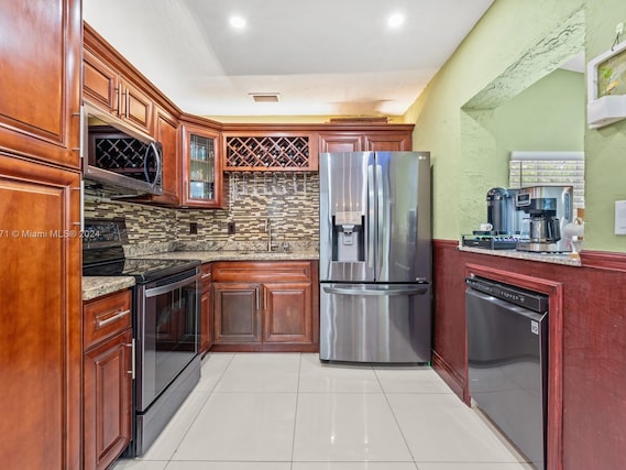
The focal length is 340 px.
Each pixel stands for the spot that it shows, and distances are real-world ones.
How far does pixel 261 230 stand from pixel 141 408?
227 centimetres

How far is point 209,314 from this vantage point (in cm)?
299

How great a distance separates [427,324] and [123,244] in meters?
2.51

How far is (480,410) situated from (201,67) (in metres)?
3.15

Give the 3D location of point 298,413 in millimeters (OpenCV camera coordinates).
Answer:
(-89, 1097, 2082)

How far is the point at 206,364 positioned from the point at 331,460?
1535 millimetres

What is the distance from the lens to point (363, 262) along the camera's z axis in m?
2.78

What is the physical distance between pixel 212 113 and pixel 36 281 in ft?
10.2

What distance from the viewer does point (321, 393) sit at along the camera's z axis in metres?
2.34

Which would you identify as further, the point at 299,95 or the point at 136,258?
the point at 299,95

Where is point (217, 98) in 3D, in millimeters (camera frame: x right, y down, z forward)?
(-939, -1336, 3305)

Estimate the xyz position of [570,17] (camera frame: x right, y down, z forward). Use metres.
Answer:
(1.06, -0.90, 1.40)

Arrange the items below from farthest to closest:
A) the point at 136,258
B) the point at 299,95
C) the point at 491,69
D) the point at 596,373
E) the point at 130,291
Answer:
1. the point at 299,95
2. the point at 136,258
3. the point at 491,69
4. the point at 130,291
5. the point at 596,373

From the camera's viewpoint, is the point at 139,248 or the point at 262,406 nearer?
the point at 262,406

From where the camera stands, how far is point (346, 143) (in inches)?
134

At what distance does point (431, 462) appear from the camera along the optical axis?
1634 mm

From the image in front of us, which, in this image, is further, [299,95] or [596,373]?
[299,95]

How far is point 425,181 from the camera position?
9.01 ft

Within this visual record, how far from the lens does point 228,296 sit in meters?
3.04

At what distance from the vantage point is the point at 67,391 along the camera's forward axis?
113 cm

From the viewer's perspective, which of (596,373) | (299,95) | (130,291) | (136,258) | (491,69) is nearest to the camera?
(596,373)

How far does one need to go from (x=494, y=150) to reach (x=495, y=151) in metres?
0.10

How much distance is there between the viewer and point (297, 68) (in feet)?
8.90
